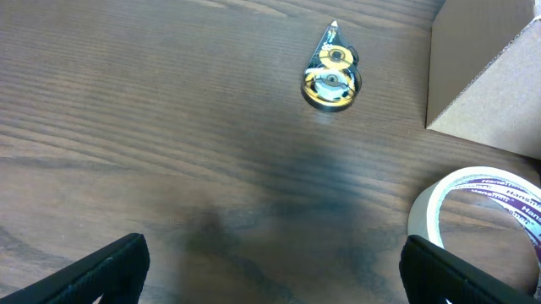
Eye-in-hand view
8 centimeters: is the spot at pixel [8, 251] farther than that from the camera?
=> yes
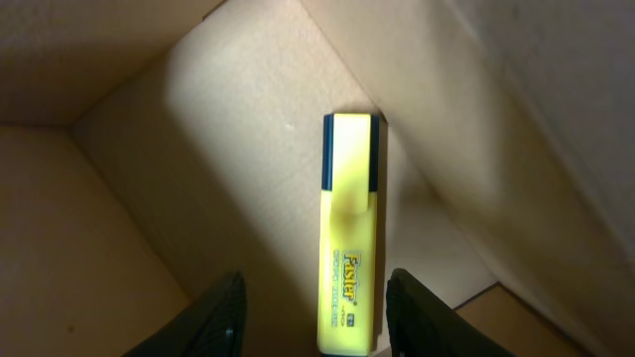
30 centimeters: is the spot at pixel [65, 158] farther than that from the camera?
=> no
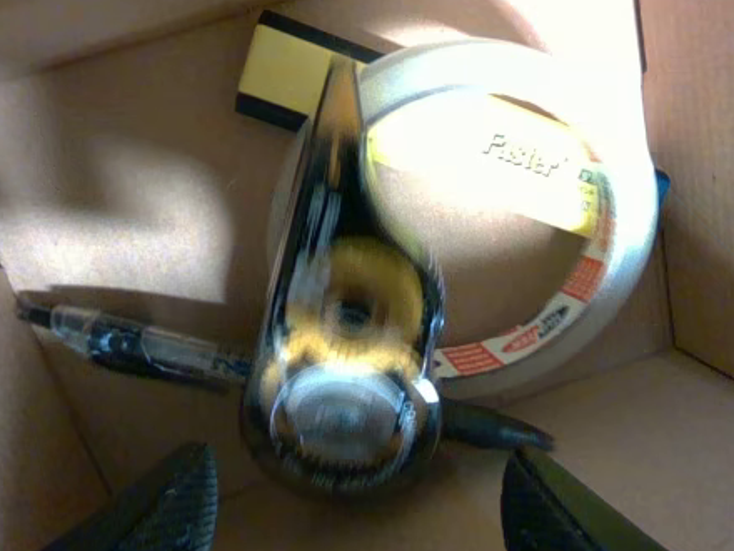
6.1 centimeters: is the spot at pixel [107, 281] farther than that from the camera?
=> yes
